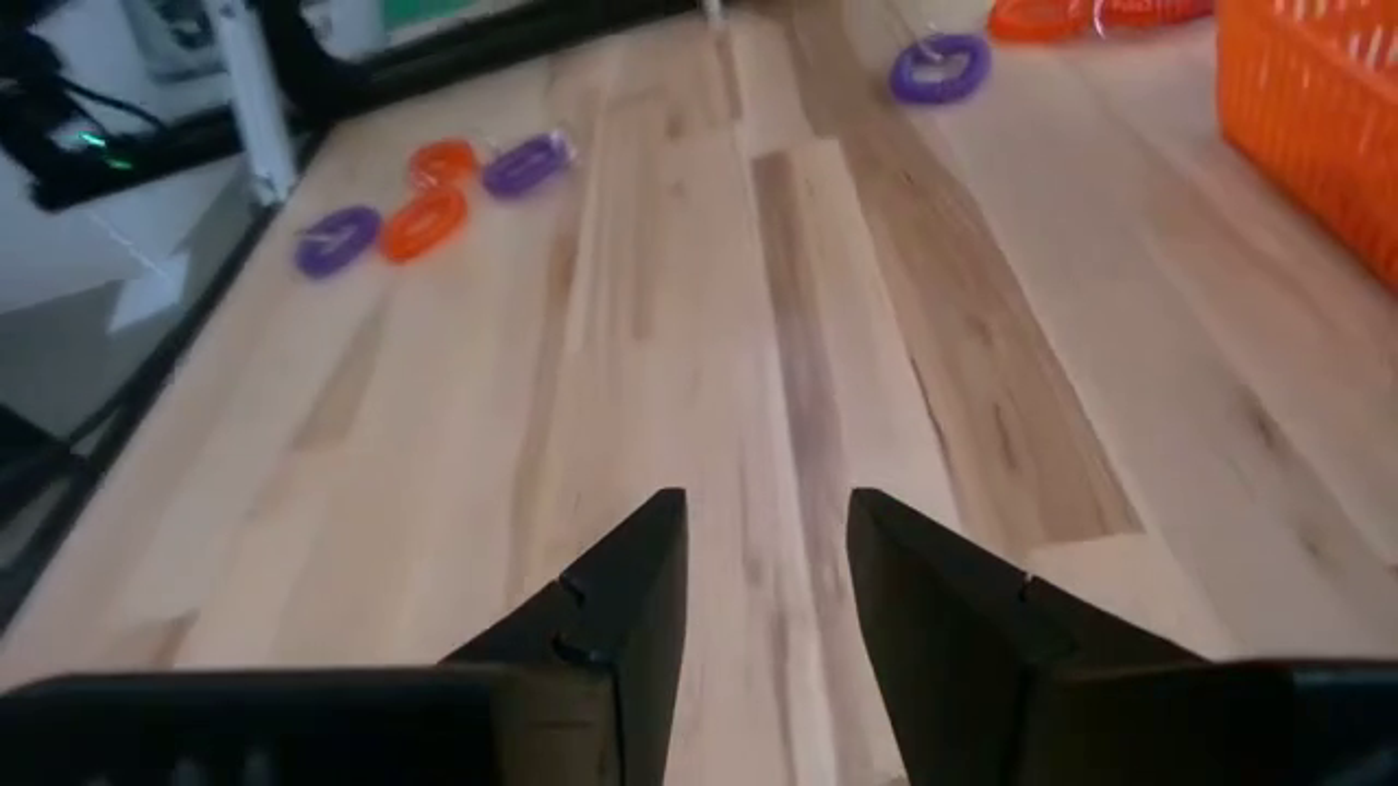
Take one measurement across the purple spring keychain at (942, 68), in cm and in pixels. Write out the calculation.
Actual size ≈ 4.5 cm
Edge pixels: (892, 68), (988, 68)
Size in the image = 988 − 892 = 96 px
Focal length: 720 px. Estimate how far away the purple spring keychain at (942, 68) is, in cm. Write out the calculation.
Distance from the camera = focal length × actual size / size in the image = 720 × 4.5 / 96 = 33.8 cm
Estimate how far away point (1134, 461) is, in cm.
19.4
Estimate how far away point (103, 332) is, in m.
2.357
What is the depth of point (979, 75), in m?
0.334
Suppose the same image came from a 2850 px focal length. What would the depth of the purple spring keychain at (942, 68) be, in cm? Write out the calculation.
Distance from the camera = focal length × actual size / size in the image = 2850 × 4.5 / 96 = 133.6 cm
